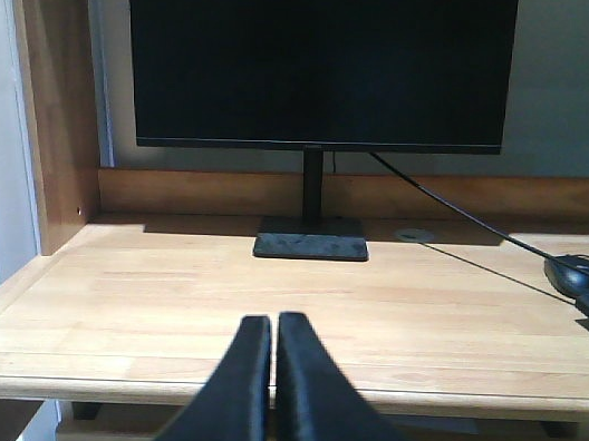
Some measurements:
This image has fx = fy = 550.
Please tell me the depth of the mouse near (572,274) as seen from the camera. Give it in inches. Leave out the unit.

29.2

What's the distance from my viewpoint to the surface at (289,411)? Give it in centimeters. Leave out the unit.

7.2

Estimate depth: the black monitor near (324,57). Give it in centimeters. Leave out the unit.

80.7

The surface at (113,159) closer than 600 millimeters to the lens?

nope

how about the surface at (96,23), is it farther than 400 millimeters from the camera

yep

